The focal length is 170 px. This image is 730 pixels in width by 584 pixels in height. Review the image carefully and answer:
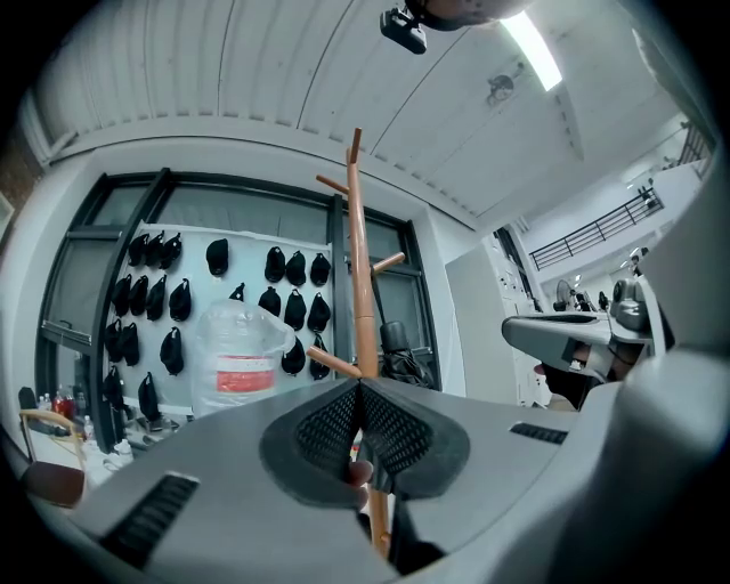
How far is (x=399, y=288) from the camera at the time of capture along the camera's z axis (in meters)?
1.591

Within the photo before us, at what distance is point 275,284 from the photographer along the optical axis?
1.088 metres

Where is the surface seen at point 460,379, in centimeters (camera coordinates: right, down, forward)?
(77.0, 68.6, 117.6)

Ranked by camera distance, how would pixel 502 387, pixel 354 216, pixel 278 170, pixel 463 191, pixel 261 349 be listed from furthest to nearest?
1. pixel 463 191
2. pixel 278 170
3. pixel 502 387
4. pixel 261 349
5. pixel 354 216

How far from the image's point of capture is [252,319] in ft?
1.478

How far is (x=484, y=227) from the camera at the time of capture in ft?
7.058

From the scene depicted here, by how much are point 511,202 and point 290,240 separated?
2.738 meters

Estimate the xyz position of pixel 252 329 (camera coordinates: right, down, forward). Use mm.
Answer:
(-318, 105, 443)

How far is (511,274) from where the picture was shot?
1291mm

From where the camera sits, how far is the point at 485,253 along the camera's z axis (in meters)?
1.124

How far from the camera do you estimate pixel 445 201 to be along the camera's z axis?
1.892 meters

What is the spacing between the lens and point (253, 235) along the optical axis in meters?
1.098

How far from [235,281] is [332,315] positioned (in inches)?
27.05

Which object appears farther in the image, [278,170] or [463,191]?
[463,191]

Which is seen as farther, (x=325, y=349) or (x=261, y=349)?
(x=325, y=349)

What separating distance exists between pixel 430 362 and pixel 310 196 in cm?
187.9

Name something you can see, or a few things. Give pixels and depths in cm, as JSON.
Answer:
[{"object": "umbrella", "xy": [399, 356], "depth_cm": 24.1}, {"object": "rack", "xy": [358, 274], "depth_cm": 28.7}]

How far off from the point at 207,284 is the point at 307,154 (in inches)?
48.28
